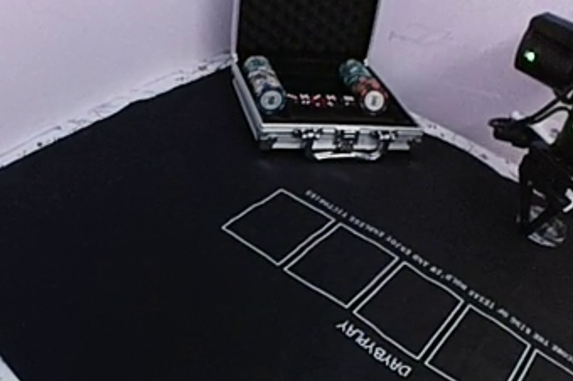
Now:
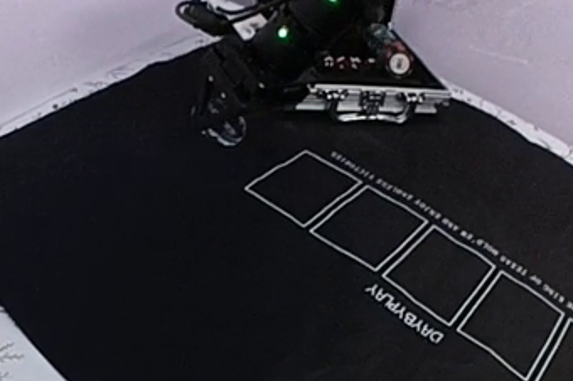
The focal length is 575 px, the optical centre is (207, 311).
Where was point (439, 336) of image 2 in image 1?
[407, 369]
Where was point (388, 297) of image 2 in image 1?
[358, 333]
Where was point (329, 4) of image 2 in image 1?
moved
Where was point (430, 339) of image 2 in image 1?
[398, 373]
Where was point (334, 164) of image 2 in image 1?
[308, 202]
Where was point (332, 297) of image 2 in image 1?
[305, 333]
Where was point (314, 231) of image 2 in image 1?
[288, 270]
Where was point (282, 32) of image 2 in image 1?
moved
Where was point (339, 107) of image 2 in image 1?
[314, 145]
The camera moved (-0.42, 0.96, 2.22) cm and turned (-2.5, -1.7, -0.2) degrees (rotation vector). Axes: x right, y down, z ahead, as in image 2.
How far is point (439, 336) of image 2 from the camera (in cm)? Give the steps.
Same point in image 1: (407, 369)
Lens distortion: too large to triangulate
Depth ≈ 42.3 cm
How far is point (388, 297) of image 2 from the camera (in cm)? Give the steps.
Same point in image 1: (358, 333)
Lens distortion: too large to triangulate
Depth ≈ 44.6 cm
